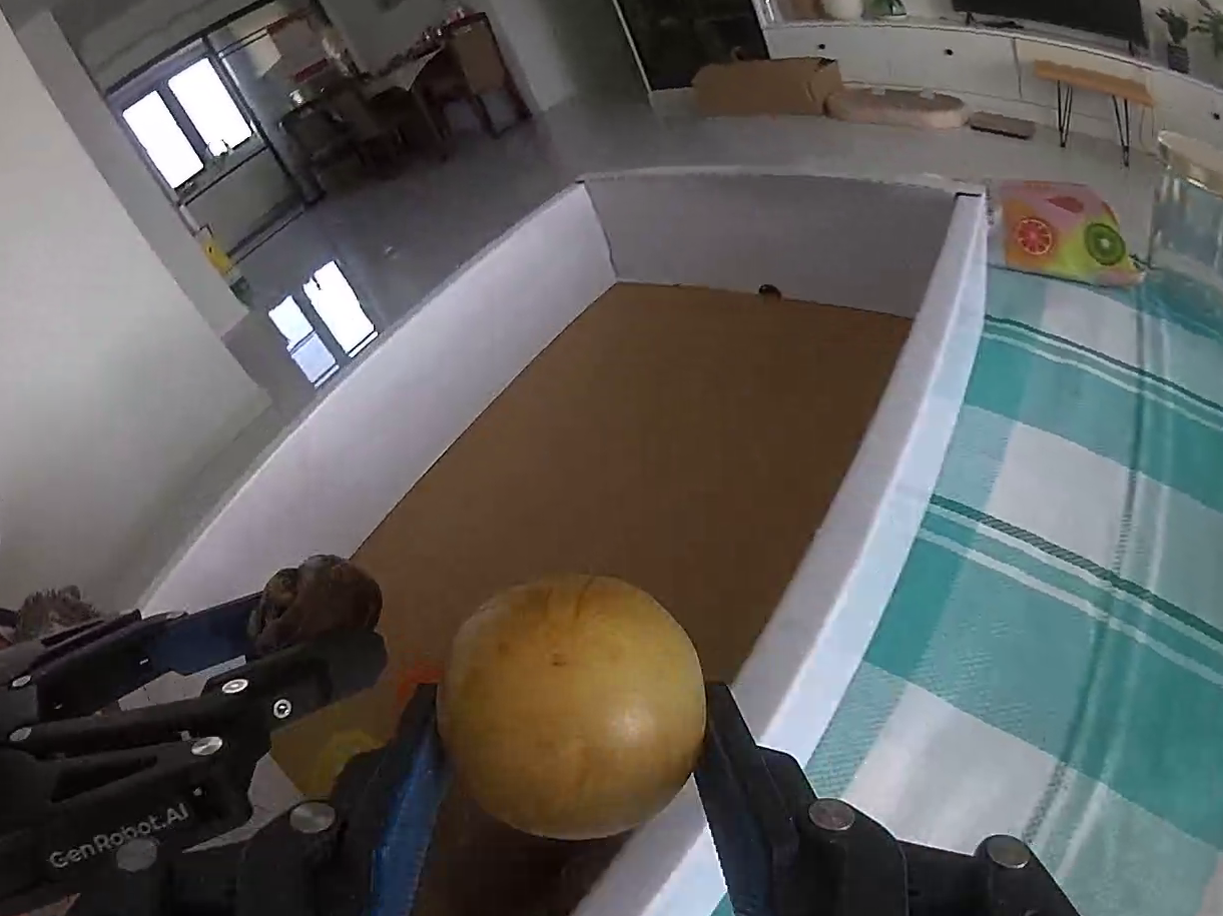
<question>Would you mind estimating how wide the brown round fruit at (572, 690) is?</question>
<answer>47 mm.</answer>
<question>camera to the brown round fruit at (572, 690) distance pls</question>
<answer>97 mm.</answer>
